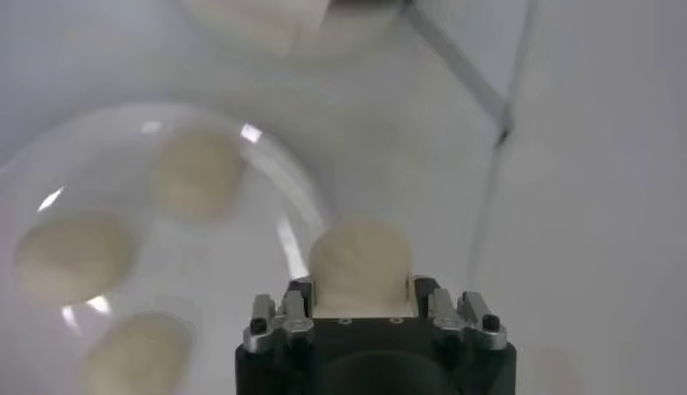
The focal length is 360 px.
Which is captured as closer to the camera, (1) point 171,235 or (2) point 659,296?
(1) point 171,235

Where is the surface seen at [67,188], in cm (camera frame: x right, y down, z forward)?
(-24.8, -1.2, 31.2)

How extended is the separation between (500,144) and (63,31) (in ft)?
1.60

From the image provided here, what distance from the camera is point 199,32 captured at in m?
0.35

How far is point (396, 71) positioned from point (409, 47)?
36 millimetres

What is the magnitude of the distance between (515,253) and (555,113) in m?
0.21

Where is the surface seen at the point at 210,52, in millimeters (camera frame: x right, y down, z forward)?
(-136, -149, 354)

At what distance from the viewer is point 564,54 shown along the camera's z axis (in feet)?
1.69

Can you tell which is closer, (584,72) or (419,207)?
(419,207)

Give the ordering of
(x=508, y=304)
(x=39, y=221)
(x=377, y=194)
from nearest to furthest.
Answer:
1. (x=39, y=221)
2. (x=377, y=194)
3. (x=508, y=304)

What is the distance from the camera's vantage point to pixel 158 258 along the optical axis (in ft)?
1.11

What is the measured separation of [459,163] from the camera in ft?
1.48

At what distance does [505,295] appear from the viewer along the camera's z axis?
1.570 ft

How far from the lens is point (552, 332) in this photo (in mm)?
508

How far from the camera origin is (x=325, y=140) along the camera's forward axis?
394 mm

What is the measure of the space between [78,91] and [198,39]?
0.12 metres

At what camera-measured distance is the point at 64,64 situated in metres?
0.31

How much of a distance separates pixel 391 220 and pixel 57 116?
341mm

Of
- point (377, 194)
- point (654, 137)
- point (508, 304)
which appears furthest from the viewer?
point (654, 137)

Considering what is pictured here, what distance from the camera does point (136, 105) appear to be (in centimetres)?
32.8

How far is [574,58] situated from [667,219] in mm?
314

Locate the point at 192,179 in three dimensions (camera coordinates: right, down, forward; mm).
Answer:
(-151, -21, 347)
